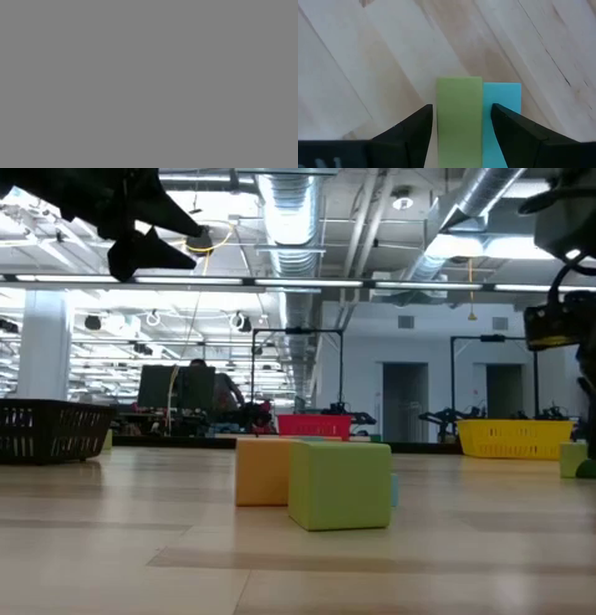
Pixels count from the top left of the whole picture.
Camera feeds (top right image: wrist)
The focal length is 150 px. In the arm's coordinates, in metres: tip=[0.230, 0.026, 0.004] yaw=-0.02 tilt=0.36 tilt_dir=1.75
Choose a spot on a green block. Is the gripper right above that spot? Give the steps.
Green block: pixel (459, 112)
Spot straight below the gripper: (463, 111)
Gap right in the picture ≈ -0.003 m
Gap up in the picture ≈ 0.002 m
Picture right, in the arm's axes = (cos(yaw), sin(yaw)) = (cos(-0.02), sin(-0.02)) = (1.000, -0.020)
Picture up, in the arm's axes = (-sin(yaw), cos(yaw)) = (0.020, 1.000)
Move = gap right × picture right + gap up × picture up = -0.003 × (1.000, -0.020) + 0.002 × (0.020, 1.000) = (-0.003, 0.002) m
Target = tip + move = (0.230, 0.026) + (-0.003, 0.002) = (0.227, 0.028) m
Distance to move = √((-0.003)² + 0.002²) = 0.004 m
Lined up (within 0.02 m)? 0.004 < 0.02, so yes
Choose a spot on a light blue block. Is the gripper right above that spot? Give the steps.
Light blue block: pixel (503, 95)
Spot straight below the gripper: (463, 111)
Gap right in the picture ≈ 0.028 m
Gap up in the picture ≈ 0.012 m
Picture right, in the arm's axes = (cos(yaw), sin(yaw)) = (cos(-0.02), sin(-0.02)) = (1.000, -0.020)
Picture up, in the arm's axes = (-sin(yaw), cos(yaw)) = (0.020, 1.000)
Move = gap right × picture right + gap up × picture up = 0.028 × (1.000, -0.020) + 0.012 × (0.020, 1.000) = (0.028, 0.011) m
Target = tip + move = (0.230, 0.026) + (0.028, 0.011) = (0.258, 0.037) m
Distance to move = √(0.028² + 0.011²) = 0.030 m
Lined up (within 0.02 m)? 0.030 ≥ 0.02, so no
